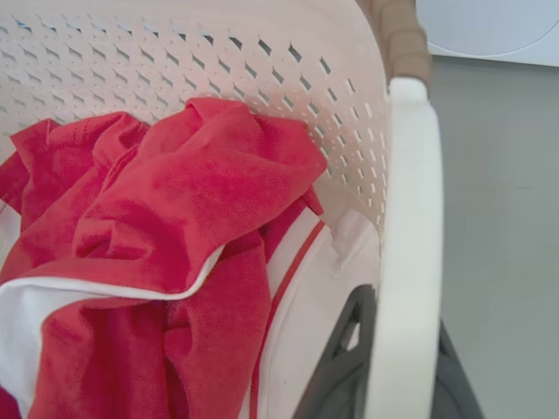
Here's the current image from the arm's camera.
the surface at (237, 305)–the surface at (175, 209) distance = 4.4 cm.
the surface at (253, 94)–the surface at (553, 323) distance = 18.9 cm.
the surface at (513, 254)–the surface at (276, 297) distance = 13.5 cm.
the surface at (260, 168) camera distance = 16.1 cm.
farther of the surface at (513, 254) and the surface at (253, 94) = The surface at (513, 254).
the surface at (276, 297) distance from lens = 17.2 cm.
